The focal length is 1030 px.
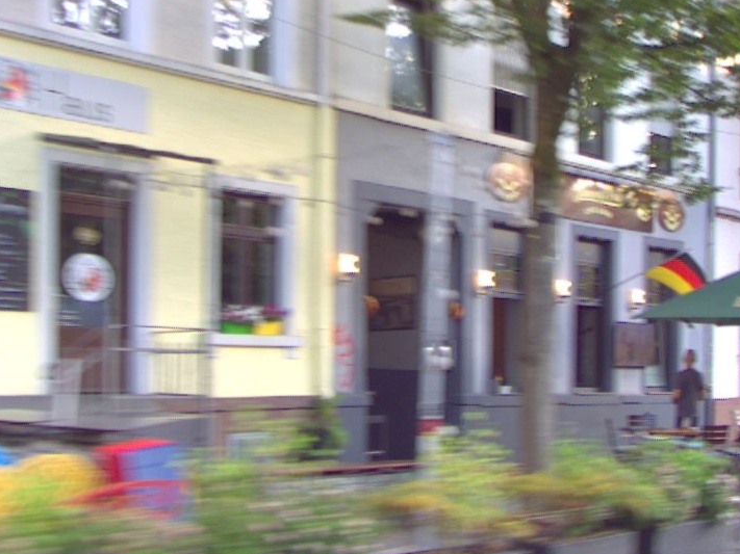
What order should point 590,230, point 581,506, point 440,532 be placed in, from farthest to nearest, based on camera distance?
point 590,230
point 440,532
point 581,506

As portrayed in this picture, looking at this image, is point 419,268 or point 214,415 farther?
point 419,268

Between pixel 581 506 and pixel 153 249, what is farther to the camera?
pixel 153 249

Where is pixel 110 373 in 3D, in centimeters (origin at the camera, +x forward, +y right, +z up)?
(972, -248, -89)

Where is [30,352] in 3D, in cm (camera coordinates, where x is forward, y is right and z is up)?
(1045, -350, -75)

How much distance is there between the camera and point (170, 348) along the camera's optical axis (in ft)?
35.8

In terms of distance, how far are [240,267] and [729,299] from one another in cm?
649

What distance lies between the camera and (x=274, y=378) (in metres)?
12.6

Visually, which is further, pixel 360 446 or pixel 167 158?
pixel 360 446

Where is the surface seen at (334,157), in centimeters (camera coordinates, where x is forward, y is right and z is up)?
(1347, -48, 146)

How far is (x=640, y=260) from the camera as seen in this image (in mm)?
18118

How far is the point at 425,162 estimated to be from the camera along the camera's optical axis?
14653 millimetres

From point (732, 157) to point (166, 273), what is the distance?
12.8 meters

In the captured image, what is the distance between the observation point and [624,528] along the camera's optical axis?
242 inches

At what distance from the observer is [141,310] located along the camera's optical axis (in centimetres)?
1142

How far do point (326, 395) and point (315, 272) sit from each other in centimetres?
151

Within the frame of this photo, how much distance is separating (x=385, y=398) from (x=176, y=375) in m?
5.23

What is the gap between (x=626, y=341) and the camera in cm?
1755

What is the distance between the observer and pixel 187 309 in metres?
11.8

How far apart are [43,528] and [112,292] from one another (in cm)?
421

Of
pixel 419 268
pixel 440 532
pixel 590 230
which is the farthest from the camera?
pixel 590 230

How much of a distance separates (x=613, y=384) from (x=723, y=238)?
439 cm

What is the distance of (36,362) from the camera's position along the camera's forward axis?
10.5 m
